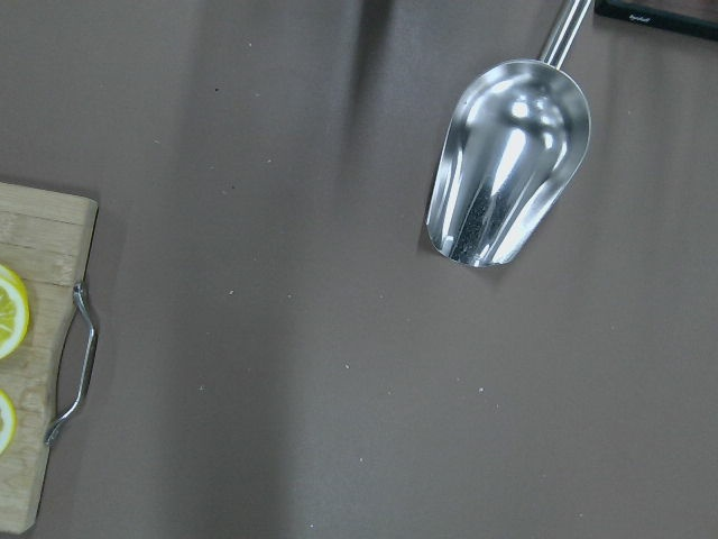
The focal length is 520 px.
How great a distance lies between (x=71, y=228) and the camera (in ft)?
1.217

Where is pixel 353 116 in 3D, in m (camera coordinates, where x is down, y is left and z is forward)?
(-0.117, 0.005, 0.402)

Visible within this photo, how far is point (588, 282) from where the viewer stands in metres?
0.403

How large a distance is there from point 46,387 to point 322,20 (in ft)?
1.117

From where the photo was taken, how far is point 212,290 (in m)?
0.390

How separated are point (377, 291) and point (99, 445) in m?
0.234

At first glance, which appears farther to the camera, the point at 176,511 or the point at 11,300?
the point at 176,511

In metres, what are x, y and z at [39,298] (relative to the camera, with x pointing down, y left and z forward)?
(0.021, 0.227, 0.367)

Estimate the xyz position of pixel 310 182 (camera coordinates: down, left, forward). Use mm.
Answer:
(-65, 38, 398)

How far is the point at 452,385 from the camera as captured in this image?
39.4 cm

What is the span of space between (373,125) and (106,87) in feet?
0.674

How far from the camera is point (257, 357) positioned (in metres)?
0.389

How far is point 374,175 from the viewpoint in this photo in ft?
1.313

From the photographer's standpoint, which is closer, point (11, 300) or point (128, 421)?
point (11, 300)

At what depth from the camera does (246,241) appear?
0.393 meters

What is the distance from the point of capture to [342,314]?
15.49 inches

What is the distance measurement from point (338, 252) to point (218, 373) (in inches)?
5.02

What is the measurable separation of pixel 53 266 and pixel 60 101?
12.8cm

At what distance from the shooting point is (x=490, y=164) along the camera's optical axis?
1.247 ft

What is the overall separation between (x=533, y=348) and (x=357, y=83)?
0.246 m
